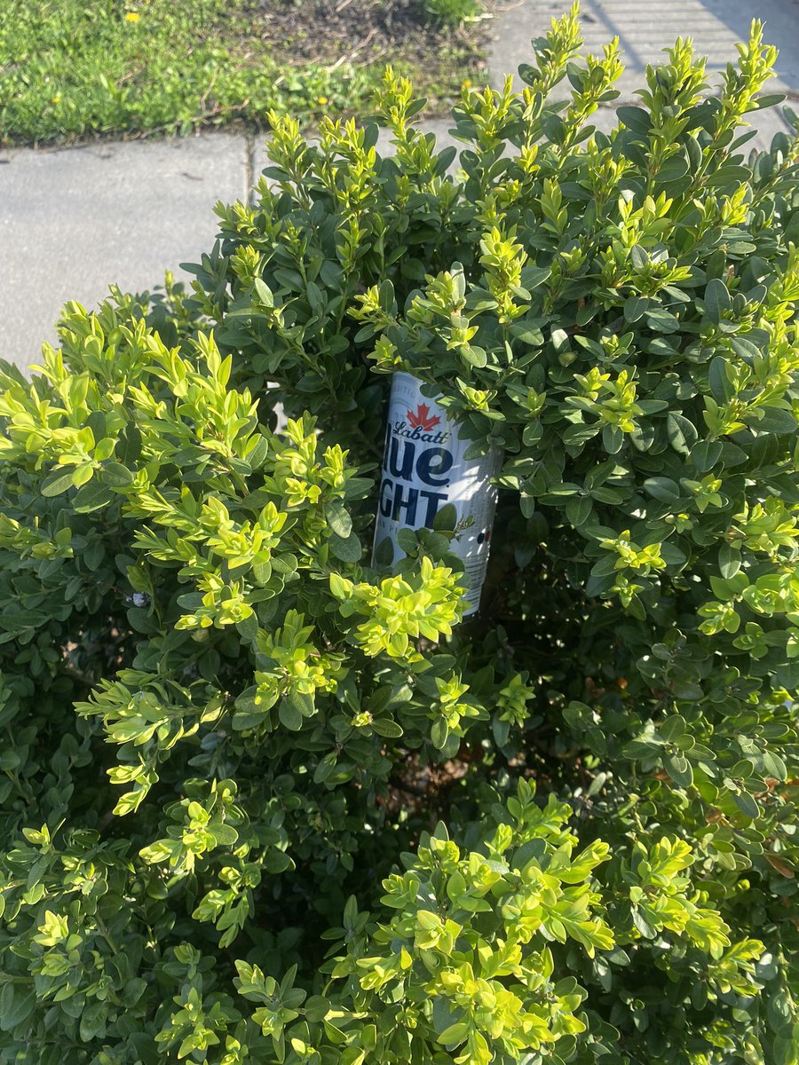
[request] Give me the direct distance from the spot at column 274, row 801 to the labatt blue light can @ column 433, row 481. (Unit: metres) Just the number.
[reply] 0.213
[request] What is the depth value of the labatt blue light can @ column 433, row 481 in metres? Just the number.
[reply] 0.739
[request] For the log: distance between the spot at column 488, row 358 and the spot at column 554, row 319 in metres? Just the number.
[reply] 0.044
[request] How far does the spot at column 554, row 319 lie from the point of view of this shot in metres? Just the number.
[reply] 0.694
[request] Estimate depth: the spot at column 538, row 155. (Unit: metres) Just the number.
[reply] 0.766
